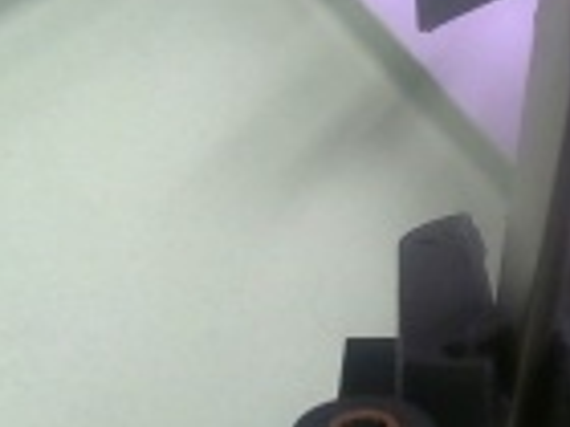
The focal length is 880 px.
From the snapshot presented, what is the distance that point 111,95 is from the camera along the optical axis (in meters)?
0.27

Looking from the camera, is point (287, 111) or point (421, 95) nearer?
point (287, 111)

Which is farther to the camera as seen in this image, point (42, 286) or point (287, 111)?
point (287, 111)

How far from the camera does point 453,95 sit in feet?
1.16

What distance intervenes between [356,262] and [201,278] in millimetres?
62

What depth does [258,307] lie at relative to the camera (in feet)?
0.85

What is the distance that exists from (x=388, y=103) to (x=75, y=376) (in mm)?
180

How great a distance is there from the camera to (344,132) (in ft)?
1.06

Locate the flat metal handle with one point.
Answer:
[547, 201]

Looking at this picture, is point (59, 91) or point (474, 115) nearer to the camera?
point (59, 91)

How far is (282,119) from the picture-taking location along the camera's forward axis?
1.004 feet

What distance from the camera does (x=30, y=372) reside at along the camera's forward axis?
0.21 m

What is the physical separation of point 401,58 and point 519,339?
0.918 feet

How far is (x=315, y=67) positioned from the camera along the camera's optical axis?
1.084 ft

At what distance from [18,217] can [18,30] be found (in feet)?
0.19

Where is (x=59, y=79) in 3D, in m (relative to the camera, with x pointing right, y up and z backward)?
(-0.061, 0.037, -0.257)

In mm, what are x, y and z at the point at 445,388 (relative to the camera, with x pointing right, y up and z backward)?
(15, -16, -79)

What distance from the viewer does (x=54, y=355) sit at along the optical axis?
216mm
